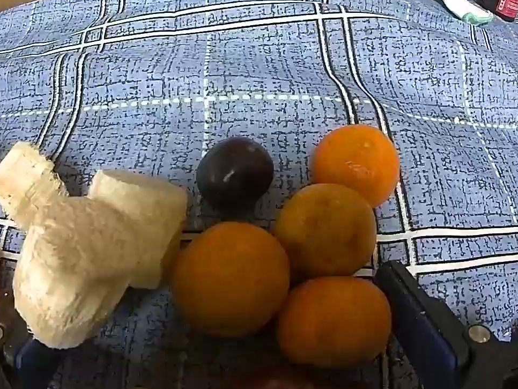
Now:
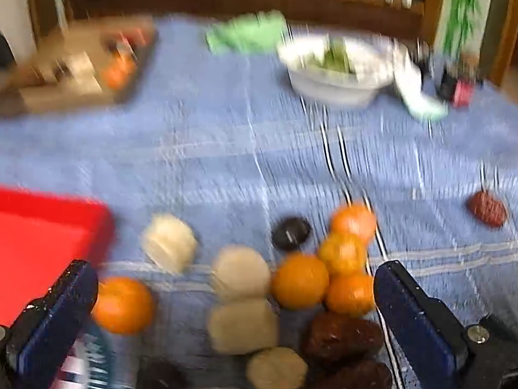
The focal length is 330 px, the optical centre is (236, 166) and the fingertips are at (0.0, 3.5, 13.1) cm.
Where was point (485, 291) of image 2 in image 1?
out of view
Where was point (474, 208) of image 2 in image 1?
out of view
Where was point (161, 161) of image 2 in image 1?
[70, 56]
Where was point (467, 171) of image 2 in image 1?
out of view
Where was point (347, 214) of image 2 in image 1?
[347, 140]
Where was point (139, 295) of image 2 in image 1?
out of view
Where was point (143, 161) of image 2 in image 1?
[48, 58]
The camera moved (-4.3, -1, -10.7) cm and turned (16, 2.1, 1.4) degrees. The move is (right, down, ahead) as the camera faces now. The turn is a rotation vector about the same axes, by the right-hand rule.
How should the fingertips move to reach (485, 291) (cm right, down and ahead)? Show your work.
Match in image 1: out of view, so can't triangulate
Estimated depth ≈ 18.4 cm
Right of the camera ≈ 18.8 cm
Down from the camera ≈ 9.5 cm
From the fingertips = (right, down, depth) − fingertips = (18.8, 9.5, 18.4) − (0.0, 3.5, 13.1) = (18.8, 6.0, 5.3) cm
If I closed now, would that point be between the fingertips? no
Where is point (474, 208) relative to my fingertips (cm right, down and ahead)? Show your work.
Match in image 1: out of view, so can't triangulate
Estimated depth ≈ 24.2 cm
Right of the camera ≈ 21.7 cm
Down from the camera ≈ 3.8 cm
From the fingertips = (right, down, depth) − fingertips = (21.7, 3.8, 24.2) − (0.0, 3.5, 13.1) = (21.7, 0.3, 11.1) cm
If I closed now, would that point be between the fingertips? no
